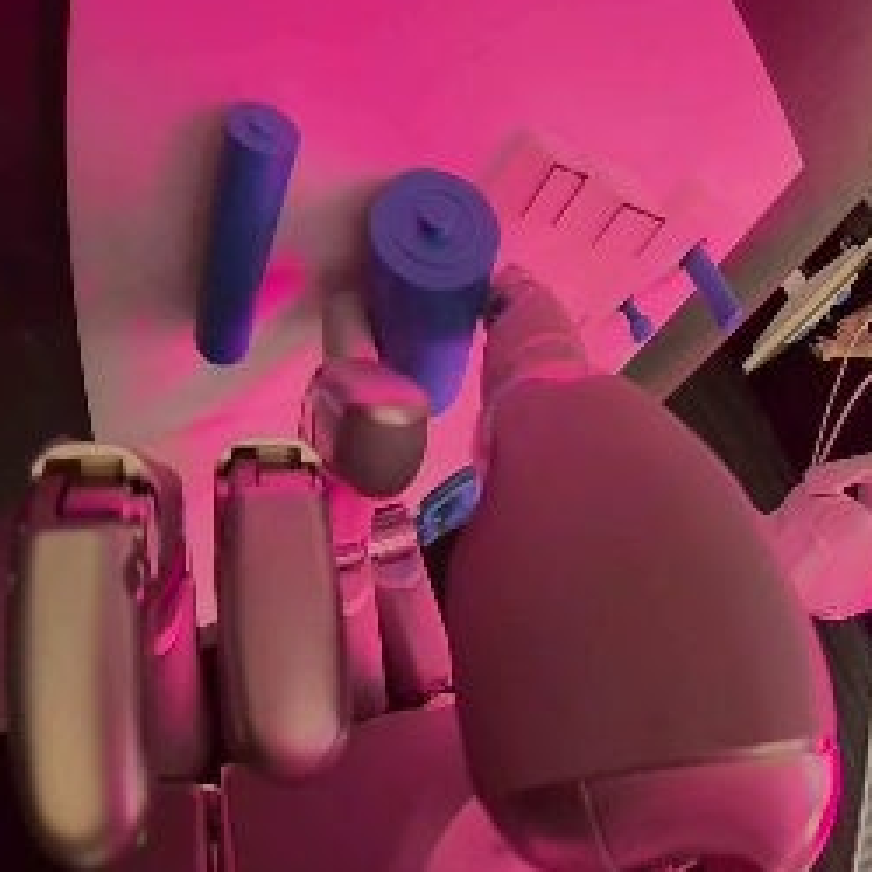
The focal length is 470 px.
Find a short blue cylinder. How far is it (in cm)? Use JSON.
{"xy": [260, 148], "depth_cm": 6.9}
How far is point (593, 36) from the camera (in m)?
0.10
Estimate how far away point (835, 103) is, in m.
0.21
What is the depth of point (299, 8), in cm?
6.7
